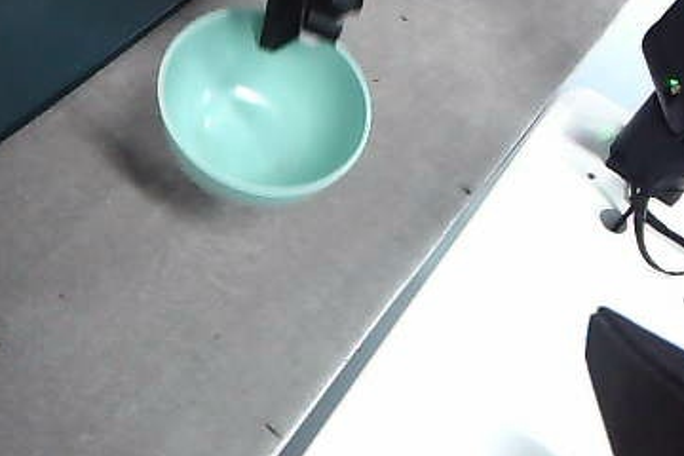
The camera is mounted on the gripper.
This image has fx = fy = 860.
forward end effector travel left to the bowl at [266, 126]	40.8 centimeters
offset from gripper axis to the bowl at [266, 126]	left: 0.4 centimeters, down: 11.9 centimeters
